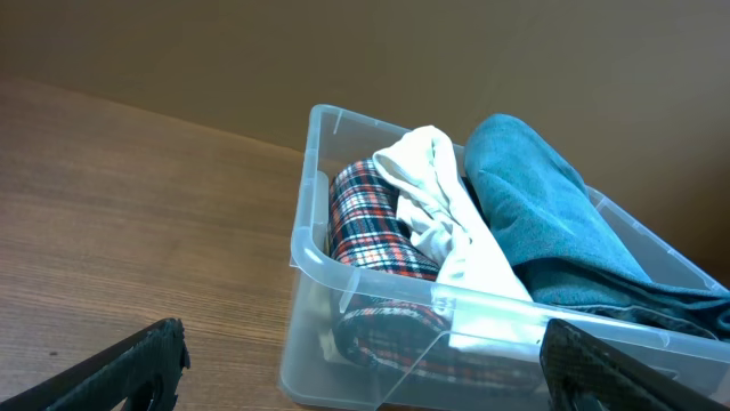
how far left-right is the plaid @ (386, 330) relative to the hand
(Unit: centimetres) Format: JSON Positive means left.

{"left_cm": -1.2}

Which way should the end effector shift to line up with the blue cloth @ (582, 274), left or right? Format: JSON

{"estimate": "right"}

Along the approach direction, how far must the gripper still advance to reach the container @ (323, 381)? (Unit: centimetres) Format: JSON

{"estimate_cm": 9.7}

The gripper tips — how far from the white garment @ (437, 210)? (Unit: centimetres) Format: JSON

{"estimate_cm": 21.9}

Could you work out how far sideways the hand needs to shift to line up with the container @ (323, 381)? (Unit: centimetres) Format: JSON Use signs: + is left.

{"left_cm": 2.8}

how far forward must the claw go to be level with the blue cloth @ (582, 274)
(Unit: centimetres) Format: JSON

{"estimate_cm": 13.9}

